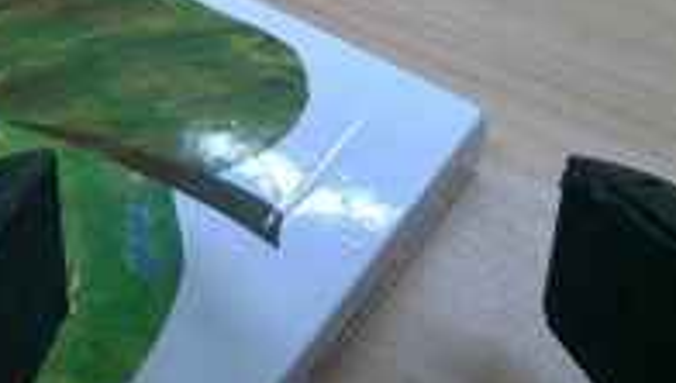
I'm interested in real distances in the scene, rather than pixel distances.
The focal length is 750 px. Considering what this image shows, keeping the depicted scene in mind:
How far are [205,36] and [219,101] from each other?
0.052 feet

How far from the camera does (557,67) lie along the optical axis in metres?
0.150

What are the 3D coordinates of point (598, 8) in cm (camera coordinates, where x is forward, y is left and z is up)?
(15.7, -5.1, 3.7)

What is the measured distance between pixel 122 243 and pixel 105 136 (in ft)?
0.070

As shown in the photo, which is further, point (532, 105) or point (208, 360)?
point (532, 105)

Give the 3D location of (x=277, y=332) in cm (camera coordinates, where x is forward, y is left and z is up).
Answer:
(11.1, 0.9, -2.1)

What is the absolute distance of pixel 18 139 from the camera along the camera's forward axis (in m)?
0.129

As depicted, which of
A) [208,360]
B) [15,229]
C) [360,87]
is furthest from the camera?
[360,87]

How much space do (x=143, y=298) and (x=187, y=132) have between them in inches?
1.19

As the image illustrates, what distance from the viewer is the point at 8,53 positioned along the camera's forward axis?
13.8 centimetres

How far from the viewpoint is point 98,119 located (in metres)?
0.129

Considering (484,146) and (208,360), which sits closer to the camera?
(208,360)

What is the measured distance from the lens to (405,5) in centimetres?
15.9

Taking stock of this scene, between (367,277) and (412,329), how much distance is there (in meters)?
0.015

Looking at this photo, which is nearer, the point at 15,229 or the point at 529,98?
the point at 15,229

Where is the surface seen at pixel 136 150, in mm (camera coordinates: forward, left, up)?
(126, 35, 7)

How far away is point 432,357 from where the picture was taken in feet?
0.403

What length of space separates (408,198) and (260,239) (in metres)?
0.024

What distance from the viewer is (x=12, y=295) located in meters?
0.077

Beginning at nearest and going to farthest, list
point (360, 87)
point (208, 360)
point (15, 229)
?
point (15, 229) < point (208, 360) < point (360, 87)

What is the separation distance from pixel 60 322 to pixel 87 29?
0.063m

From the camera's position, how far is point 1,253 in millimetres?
75

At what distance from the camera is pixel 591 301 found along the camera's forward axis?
8.7cm
